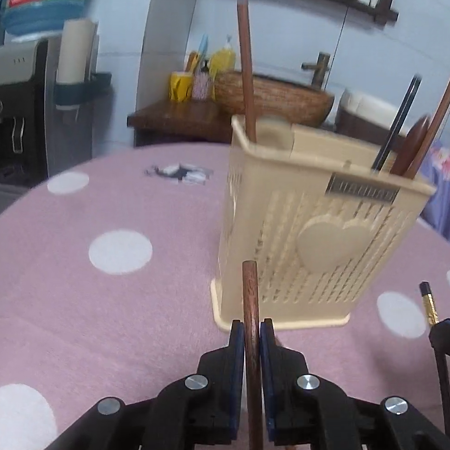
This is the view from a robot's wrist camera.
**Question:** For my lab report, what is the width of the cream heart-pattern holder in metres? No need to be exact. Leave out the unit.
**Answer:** 0.05

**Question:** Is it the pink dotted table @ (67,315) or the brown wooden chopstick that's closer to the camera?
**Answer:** brown wooden chopstick

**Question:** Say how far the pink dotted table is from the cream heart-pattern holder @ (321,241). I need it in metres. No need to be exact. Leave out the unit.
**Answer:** 0.21

